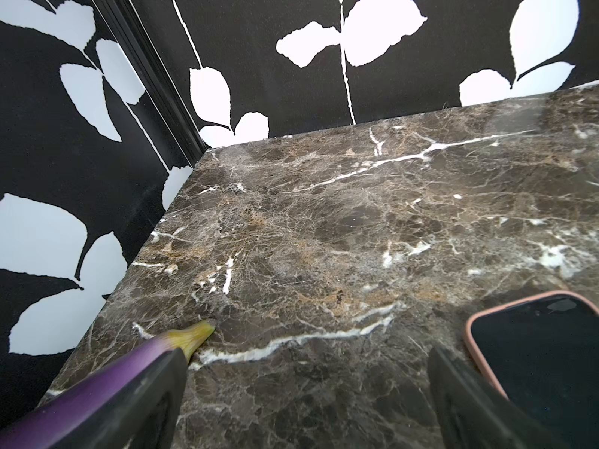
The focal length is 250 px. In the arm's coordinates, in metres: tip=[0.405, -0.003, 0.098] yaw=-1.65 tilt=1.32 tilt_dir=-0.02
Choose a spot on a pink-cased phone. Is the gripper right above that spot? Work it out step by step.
Pink-cased phone: pixel (472, 347)
Going straight down, the gripper lands at: (335, 418)
Offset right in the image: about 0.086 m
Offset up in the image: about 0.028 m
Image right, in the arm's axes = (cos(yaw), sin(yaw)) = (cos(-1.65), sin(-1.65)) = (-0.079, -0.997)
Image up, in the arm's axes = (-sin(yaw), cos(yaw)) = (0.997, -0.079)
Move = offset right * image right + offset up * image up = 0.086 * (-0.079, -0.997) + 0.028 * (0.997, -0.079) = (0.021, -0.088) m
New position = tip + move = (0.405, -0.003) + (0.021, -0.088) = (0.426, -0.091) m
Distance to move = sqrt(0.021^2 + (-0.088)^2) = 0.090 m
Lined up (within 0.02 m)? 0.090 >= 0.02, so no
